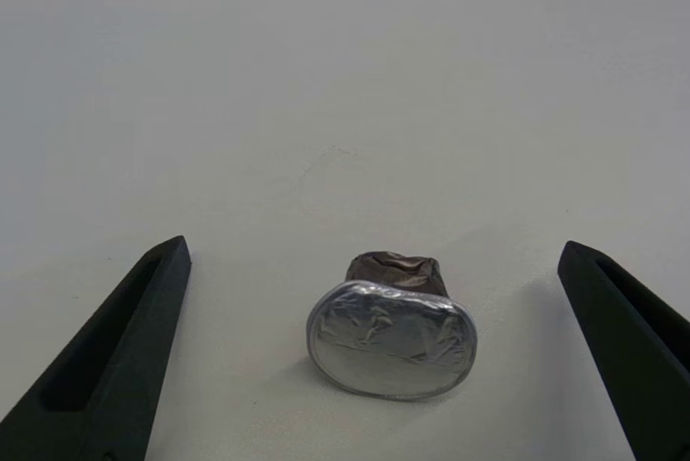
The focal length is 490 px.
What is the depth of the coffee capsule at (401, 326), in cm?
9.9
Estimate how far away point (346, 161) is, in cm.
14.8
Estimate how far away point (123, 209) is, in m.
0.135
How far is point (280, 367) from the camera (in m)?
0.120
